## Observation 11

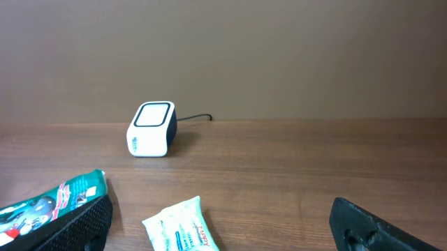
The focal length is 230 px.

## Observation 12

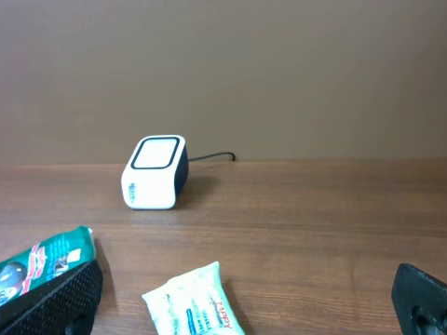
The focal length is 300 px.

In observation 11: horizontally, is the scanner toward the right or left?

left

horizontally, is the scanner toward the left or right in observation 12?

left

